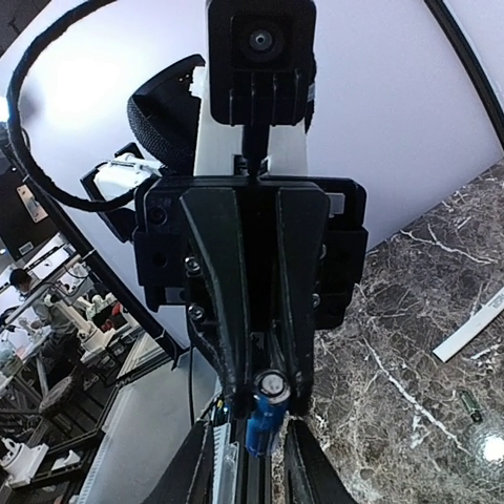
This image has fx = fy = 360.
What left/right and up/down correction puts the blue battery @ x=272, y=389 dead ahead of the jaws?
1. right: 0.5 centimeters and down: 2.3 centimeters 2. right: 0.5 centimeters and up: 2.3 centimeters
2
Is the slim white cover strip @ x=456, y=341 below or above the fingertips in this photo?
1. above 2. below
1
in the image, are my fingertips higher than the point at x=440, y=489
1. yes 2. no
1
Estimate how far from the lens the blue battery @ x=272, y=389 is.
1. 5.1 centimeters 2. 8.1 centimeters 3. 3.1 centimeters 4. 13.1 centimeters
2
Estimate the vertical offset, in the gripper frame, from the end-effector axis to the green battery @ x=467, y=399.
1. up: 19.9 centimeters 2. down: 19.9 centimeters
2
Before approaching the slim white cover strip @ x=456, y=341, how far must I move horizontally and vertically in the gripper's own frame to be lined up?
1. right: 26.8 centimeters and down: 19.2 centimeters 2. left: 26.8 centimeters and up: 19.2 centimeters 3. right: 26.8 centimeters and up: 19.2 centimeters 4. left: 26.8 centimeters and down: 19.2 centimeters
1
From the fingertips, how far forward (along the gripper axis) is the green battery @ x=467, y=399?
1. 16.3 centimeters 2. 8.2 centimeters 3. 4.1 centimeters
1
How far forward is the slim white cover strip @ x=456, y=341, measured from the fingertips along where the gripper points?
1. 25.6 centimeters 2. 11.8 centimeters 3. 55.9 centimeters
1
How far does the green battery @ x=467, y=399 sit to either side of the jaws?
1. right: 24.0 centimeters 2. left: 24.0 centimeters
1
